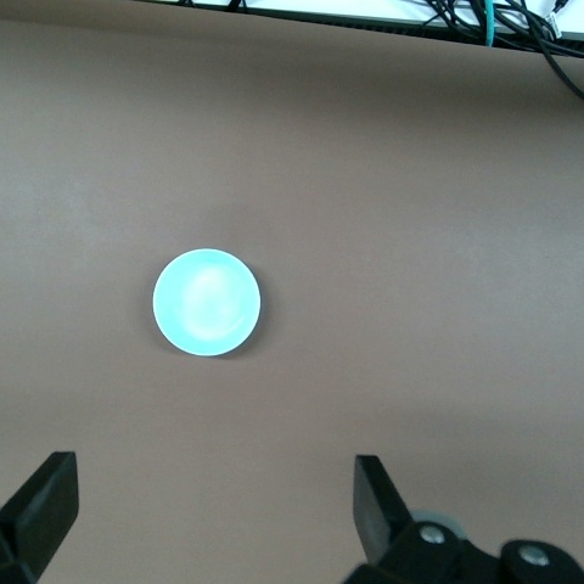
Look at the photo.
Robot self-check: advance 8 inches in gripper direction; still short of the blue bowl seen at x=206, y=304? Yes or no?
Yes.
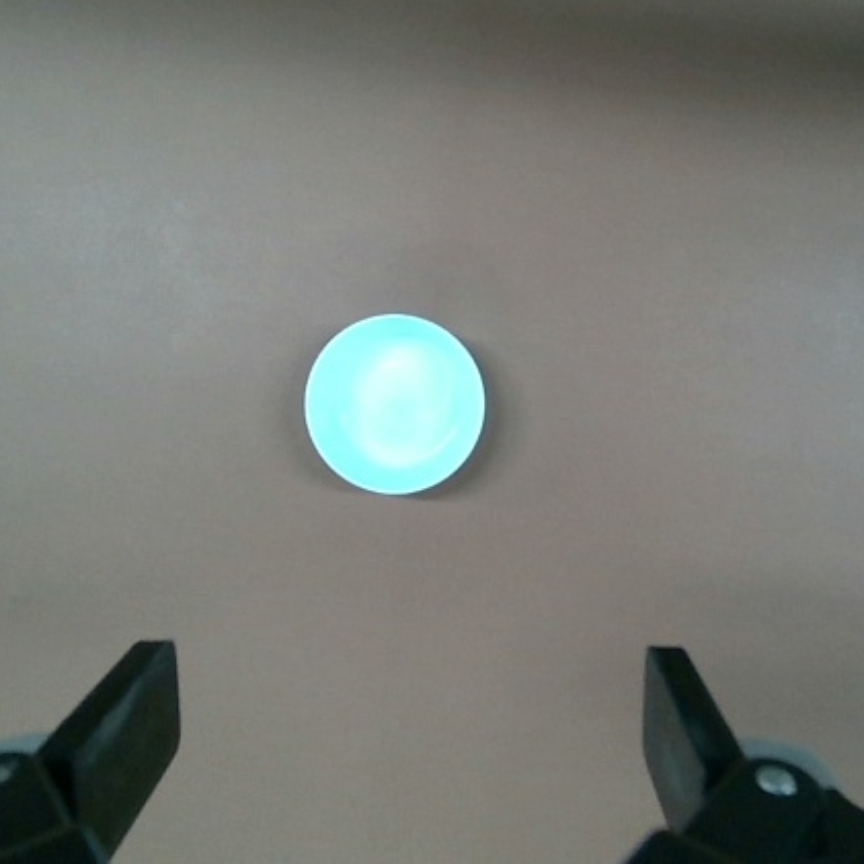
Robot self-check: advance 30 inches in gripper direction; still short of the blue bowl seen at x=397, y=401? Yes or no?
No.
